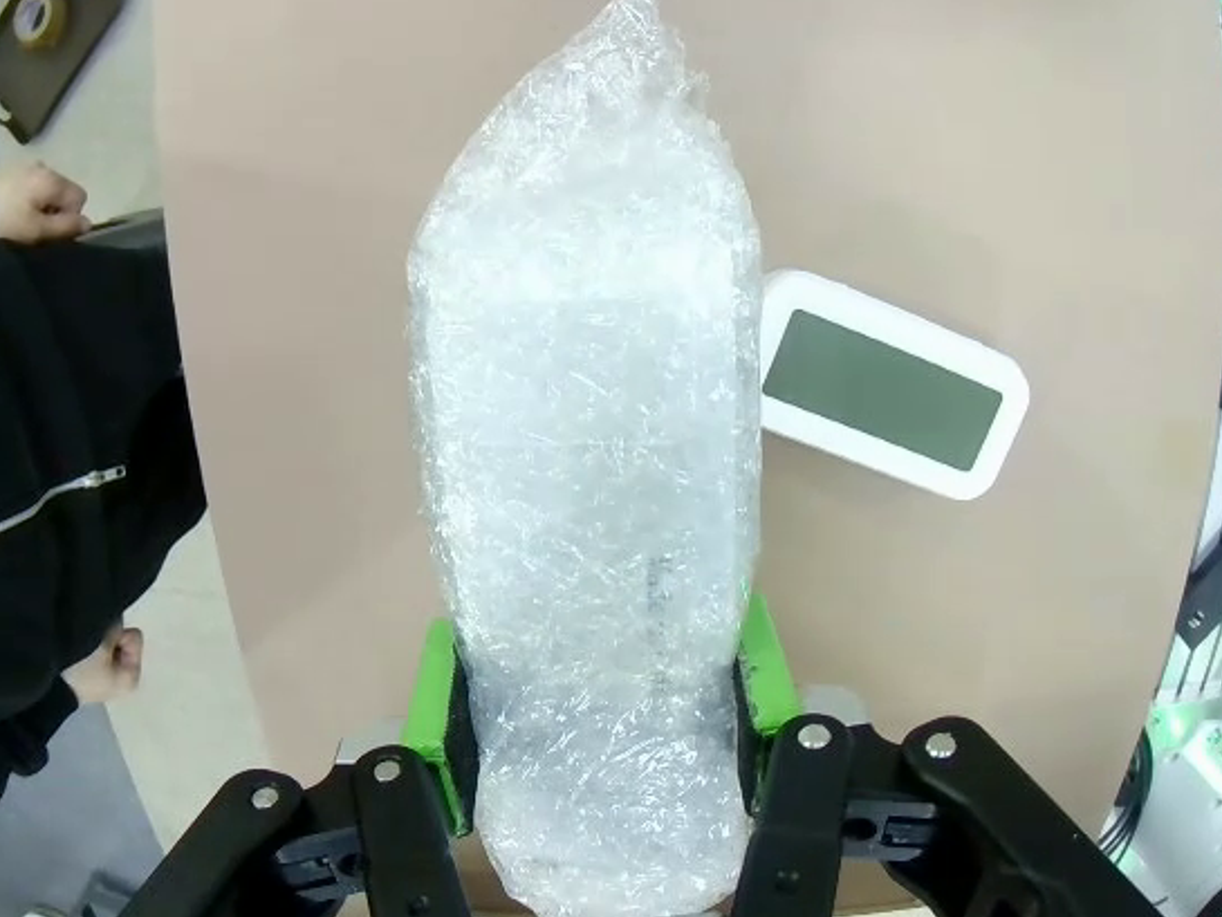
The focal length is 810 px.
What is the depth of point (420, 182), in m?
0.34
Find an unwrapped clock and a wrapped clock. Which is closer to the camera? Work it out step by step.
Unwrapped clock: at (886, 382), depth: about 33.9 cm
Wrapped clock: at (593, 548), depth: about 12.5 cm
Compare the depths: 12.5 < 33.9
Closer: wrapped clock
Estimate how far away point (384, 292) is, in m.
0.35
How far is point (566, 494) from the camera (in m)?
0.12
